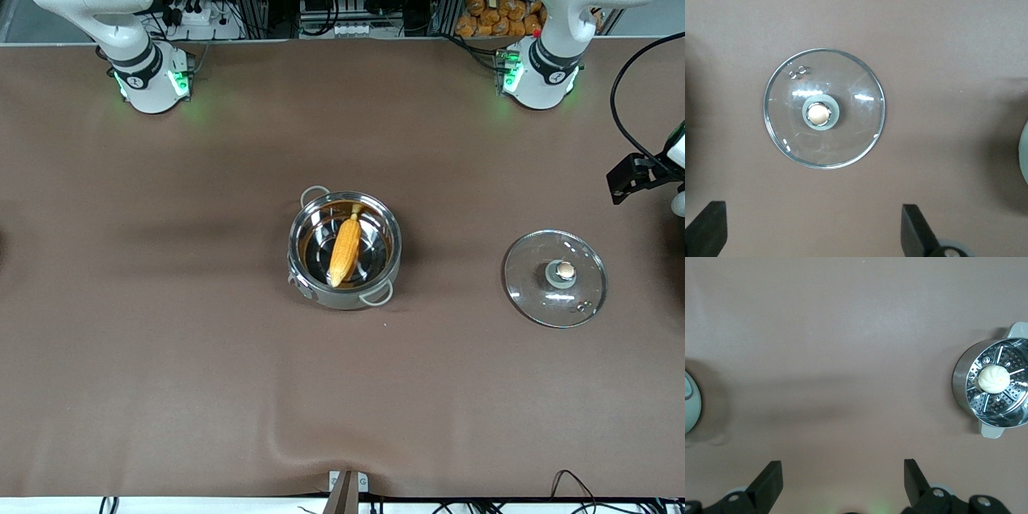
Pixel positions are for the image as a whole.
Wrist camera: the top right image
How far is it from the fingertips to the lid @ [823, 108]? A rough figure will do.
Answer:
About 38 cm from the lid @ [823, 108].
